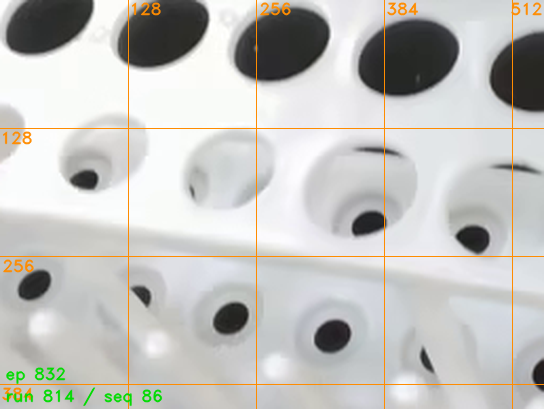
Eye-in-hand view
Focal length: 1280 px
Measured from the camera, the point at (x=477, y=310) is 31.8 cm away.
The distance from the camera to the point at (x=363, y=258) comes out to 23.9 cm.
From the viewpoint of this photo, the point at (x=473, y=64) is 25.5 cm away.
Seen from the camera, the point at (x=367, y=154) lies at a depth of 34.5 cm.
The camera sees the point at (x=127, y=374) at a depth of 30.5 cm.
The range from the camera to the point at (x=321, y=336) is 33.1 cm.
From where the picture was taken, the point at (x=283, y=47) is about 35.1 cm away.
